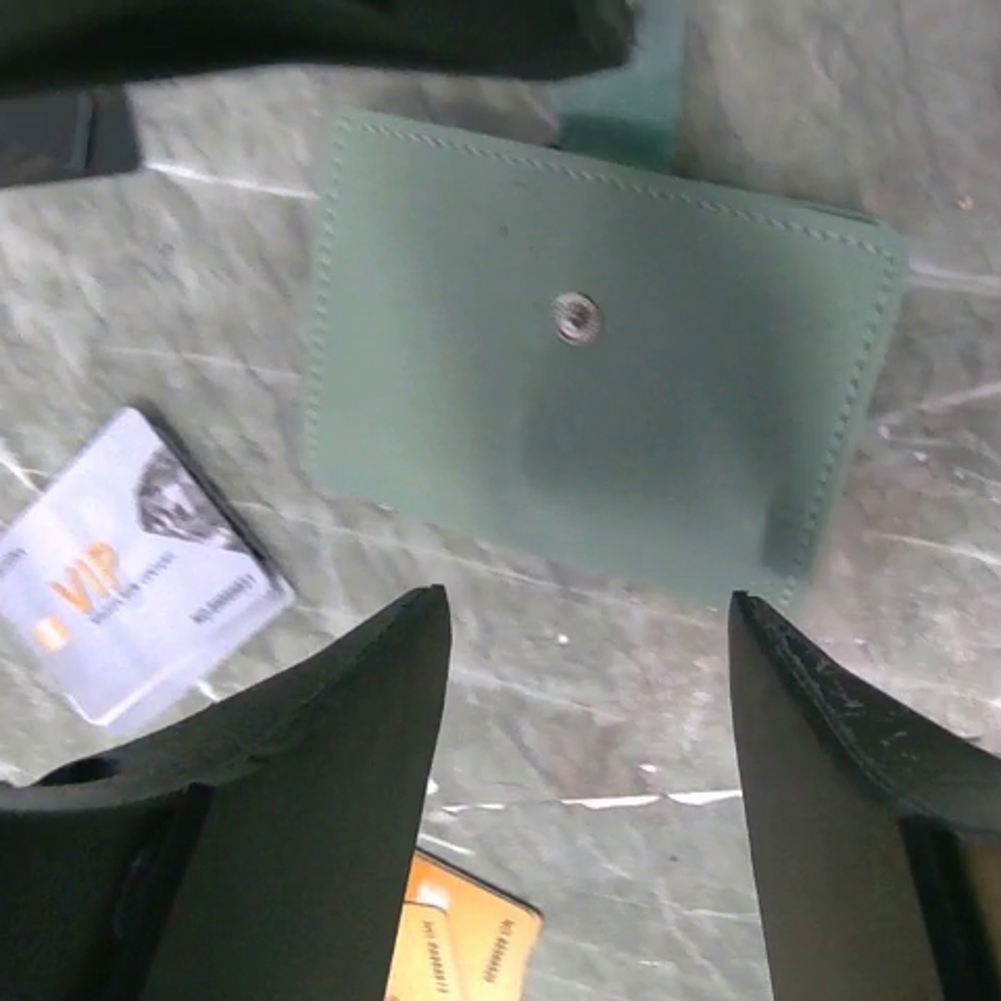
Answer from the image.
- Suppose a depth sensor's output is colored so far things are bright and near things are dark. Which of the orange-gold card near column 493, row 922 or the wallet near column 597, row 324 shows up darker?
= the wallet
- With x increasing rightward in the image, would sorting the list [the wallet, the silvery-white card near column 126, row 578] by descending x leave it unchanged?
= yes
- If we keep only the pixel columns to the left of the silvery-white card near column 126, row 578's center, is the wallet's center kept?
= no
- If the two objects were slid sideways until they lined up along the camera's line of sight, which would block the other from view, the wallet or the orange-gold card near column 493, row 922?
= the wallet
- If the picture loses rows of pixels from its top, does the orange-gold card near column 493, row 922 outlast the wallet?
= yes
